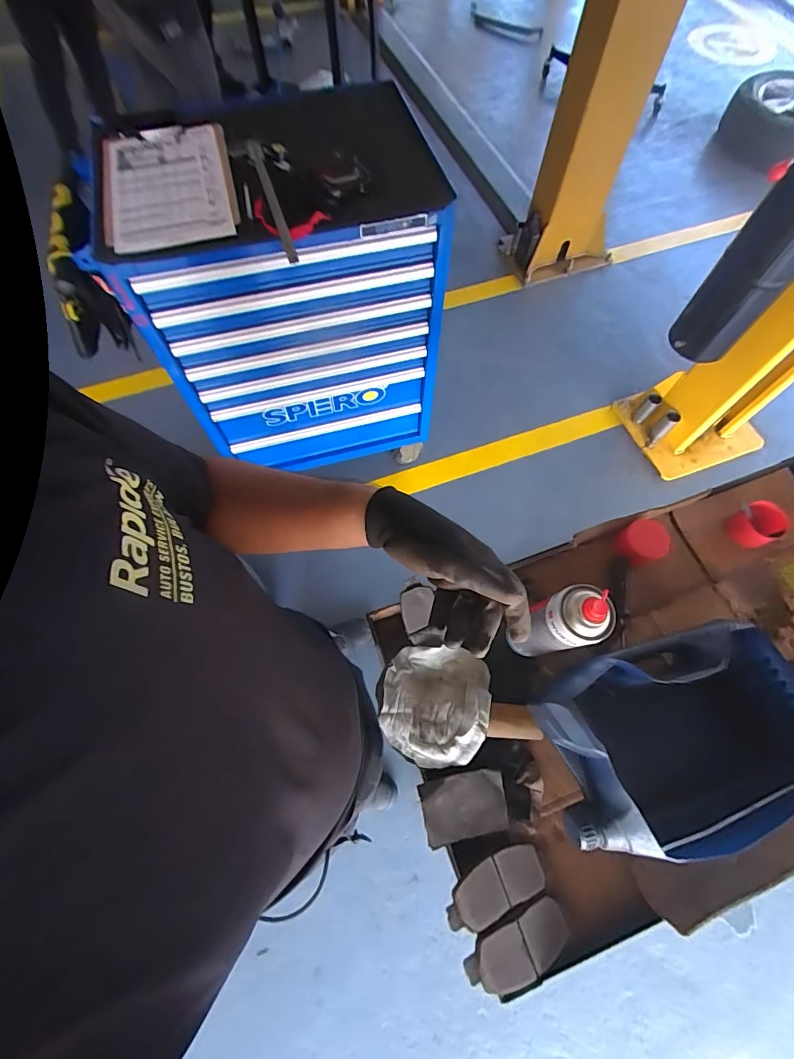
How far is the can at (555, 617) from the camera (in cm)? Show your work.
Endpoints: (506, 638), (616, 617)
Actual span ≈ 14.3 cm
Span in the image = sqrt((616 - 506)^2 + (638 - 617)^2) = 112 px
Focal length ≈ 440 px
Depth = focal length * actual span / span in the image = 440 * 14.3 / 112 = 56.2 cm
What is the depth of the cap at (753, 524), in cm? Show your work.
Endpoints: (728, 536), (784, 510)
Actual span ≈ 9.9 cm
Span in the image = sqrt((784 - 728)^2 + (536 - 510)^2) = 62 px
Depth = focal length * actual span / span in the image = 440 * 9.9 / 62 = 70.3 cm
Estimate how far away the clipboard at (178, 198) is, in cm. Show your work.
Endpoints: (101, 190), (235, 190)
Actual span ≈ 27.0 cm
Span in the image = 235 - 101 = 134 px
Depth = focal length * actual span / span in the image = 440 * 27.0 / 134 = 88.7 cm
